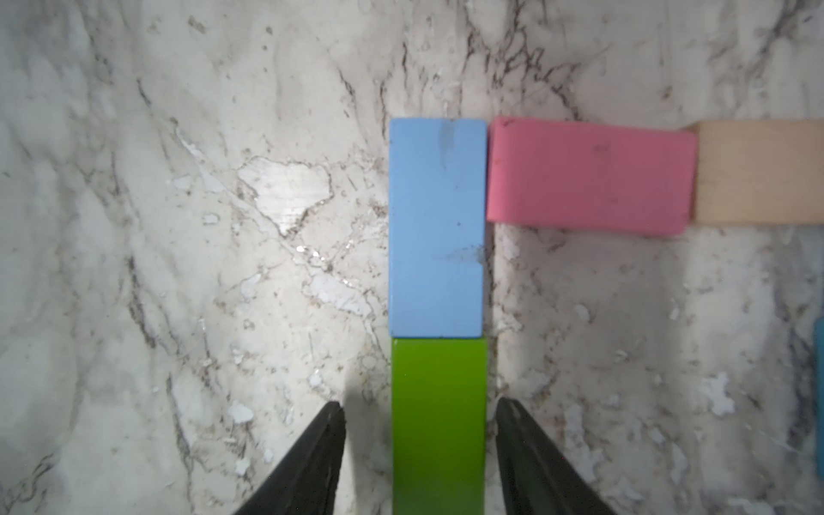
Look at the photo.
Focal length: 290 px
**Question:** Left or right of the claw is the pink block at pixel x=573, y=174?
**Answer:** Should be right.

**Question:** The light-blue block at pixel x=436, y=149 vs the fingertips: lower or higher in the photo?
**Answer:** The light-blue block at pixel x=436, y=149 is higher in the photo.

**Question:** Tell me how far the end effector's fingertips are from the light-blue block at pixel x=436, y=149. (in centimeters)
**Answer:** The gap is 8.1 cm.

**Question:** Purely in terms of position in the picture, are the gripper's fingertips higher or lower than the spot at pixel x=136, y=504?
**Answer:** The gripper's fingertips are higher in the picture.

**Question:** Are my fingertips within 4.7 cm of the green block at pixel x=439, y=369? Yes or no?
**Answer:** yes

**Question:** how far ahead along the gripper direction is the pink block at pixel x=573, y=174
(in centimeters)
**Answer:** Estimated 2.5 cm.

